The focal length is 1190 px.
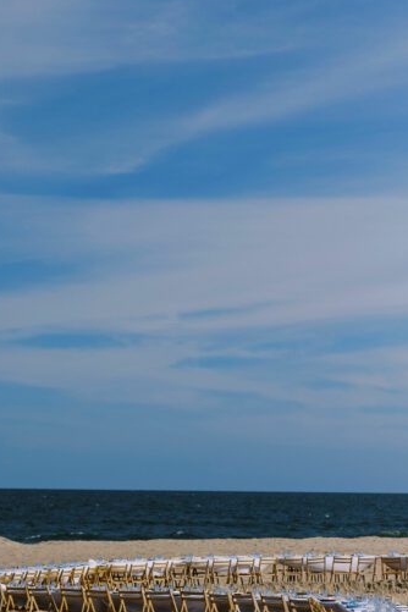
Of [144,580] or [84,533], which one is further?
[84,533]

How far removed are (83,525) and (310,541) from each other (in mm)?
30750

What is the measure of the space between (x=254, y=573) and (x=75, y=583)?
5255 mm

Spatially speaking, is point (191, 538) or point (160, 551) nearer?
point (160, 551)

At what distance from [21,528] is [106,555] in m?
33.1

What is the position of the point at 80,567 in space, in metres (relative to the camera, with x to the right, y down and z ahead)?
(-2.28, 4.78, 22.17)

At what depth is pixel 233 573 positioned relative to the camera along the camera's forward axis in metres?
24.5

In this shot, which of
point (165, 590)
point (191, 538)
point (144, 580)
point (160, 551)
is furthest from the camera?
point (191, 538)

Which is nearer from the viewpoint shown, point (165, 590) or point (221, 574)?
point (165, 590)

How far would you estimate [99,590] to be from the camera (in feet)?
57.3

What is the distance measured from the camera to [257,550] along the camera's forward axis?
38.9m

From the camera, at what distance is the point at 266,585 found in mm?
24155

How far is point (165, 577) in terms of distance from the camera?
78.0ft

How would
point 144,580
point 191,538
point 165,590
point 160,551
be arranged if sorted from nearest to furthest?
point 165,590, point 144,580, point 160,551, point 191,538

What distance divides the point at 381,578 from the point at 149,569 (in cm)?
675

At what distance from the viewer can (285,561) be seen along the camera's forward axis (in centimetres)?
2561

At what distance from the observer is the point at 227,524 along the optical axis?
71.8m

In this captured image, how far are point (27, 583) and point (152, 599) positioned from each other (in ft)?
14.4

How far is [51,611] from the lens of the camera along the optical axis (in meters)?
17.4

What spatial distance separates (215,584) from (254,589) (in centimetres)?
237

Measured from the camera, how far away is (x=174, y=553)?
39141 millimetres

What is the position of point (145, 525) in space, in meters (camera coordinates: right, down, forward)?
(-3.40, 12.81, 70.57)

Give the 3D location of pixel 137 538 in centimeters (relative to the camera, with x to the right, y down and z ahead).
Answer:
(-323, 1118, 5836)
